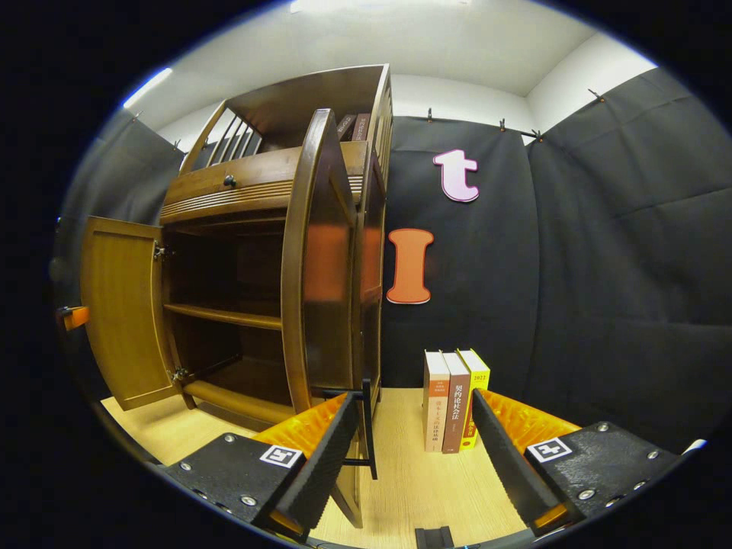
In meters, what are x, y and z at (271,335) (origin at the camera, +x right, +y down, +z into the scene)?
(-0.385, 0.264, 0.893)

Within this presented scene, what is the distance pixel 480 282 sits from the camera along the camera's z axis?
0.895m

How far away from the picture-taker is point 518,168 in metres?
0.880

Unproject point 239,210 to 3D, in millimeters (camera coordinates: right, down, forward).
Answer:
(-278, -154, 458)

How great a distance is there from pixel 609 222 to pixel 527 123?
1363 millimetres

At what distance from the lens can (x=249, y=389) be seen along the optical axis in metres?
0.639

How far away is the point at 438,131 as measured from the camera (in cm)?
95.5

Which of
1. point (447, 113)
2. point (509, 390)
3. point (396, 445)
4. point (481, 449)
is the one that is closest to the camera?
point (481, 449)

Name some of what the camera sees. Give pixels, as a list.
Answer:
- light wooden floor [415, 488]

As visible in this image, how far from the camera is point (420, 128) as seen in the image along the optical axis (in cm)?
96.5

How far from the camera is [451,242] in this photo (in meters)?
0.921

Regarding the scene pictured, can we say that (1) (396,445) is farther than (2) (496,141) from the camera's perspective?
No

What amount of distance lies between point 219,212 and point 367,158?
35.0cm

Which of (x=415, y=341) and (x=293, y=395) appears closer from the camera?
(x=293, y=395)

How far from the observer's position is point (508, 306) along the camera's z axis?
86.7 cm

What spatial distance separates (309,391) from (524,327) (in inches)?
39.97

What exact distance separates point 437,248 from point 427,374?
1.918 ft

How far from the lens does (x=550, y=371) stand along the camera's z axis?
0.709 metres
